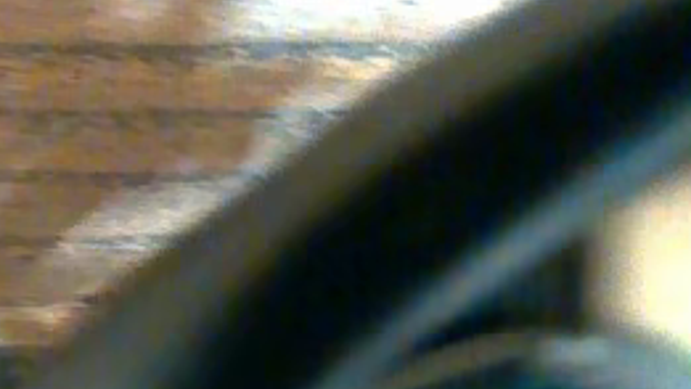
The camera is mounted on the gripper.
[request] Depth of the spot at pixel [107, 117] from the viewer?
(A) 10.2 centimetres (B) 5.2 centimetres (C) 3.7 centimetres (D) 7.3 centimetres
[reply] D
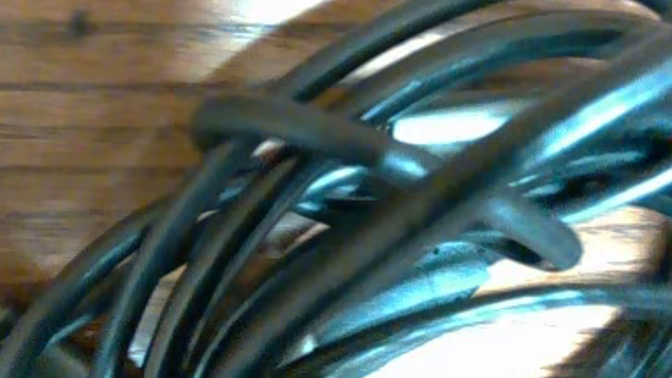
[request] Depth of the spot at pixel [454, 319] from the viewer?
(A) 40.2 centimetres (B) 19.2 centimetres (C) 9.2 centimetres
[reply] C
